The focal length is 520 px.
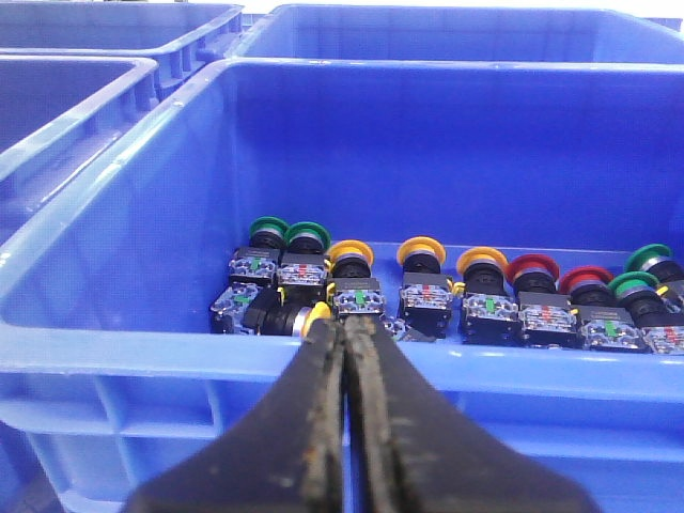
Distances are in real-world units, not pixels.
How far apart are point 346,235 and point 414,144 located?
0.334 feet

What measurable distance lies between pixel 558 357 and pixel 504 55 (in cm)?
63.4

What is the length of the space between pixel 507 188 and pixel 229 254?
0.234 metres

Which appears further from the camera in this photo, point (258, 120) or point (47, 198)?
point (258, 120)

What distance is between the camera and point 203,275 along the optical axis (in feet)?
1.124

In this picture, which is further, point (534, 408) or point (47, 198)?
point (47, 198)

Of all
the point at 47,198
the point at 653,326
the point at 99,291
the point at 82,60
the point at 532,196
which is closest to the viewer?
the point at 99,291

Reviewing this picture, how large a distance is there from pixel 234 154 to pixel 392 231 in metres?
0.152

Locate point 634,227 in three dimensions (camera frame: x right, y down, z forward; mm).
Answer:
(248, -5, 450)

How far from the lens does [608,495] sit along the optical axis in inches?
6.60

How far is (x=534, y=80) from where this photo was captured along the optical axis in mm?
395

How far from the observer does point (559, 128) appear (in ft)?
1.351

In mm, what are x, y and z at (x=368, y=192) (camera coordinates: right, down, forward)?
(22, -34, 447)

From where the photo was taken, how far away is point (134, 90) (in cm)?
36.7

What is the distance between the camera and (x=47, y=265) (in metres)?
0.180

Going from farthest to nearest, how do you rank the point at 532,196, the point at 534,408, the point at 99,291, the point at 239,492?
the point at 532,196 → the point at 99,291 → the point at 534,408 → the point at 239,492

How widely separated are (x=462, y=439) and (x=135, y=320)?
0.680 feet

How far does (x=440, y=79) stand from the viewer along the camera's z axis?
15.64 inches

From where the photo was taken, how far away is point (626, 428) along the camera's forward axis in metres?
0.146

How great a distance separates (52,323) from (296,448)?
0.483ft

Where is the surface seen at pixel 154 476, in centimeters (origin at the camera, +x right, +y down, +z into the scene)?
(-5.9, 7.6, 16.5)

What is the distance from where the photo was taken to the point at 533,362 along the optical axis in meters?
0.135

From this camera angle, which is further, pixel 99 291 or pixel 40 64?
pixel 40 64
